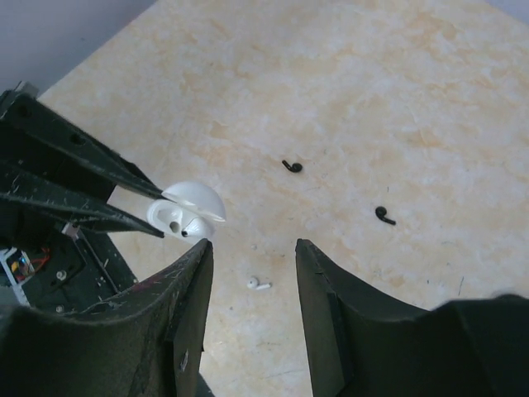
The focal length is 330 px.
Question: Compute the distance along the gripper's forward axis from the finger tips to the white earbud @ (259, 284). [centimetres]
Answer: 11.9 cm.

